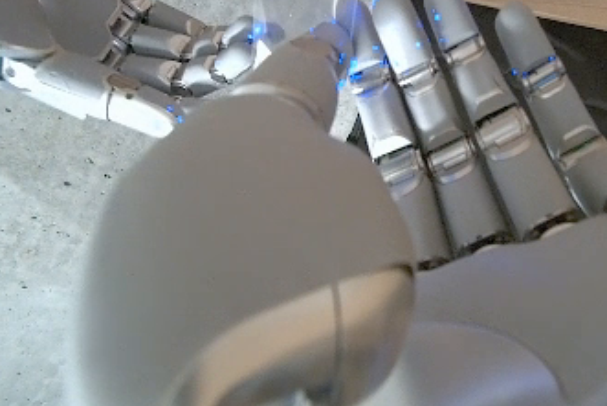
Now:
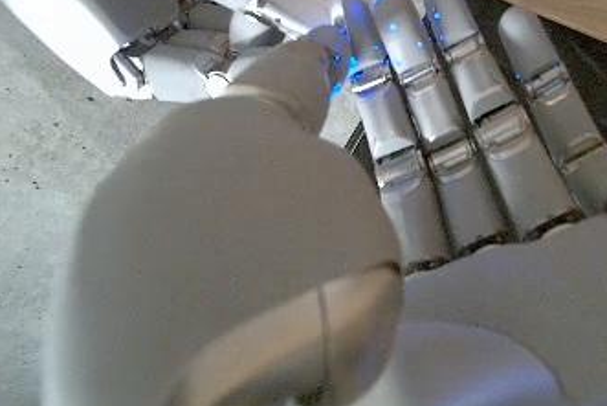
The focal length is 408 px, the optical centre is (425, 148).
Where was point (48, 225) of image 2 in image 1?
[42, 322]
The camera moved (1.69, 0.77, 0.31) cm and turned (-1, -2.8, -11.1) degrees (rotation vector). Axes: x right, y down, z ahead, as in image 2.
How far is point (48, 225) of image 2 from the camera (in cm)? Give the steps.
In image 1: (42, 322)
Lens distortion: small, but non-square pixels can throw off triangulation
Estimated depth ≈ 78.6 cm
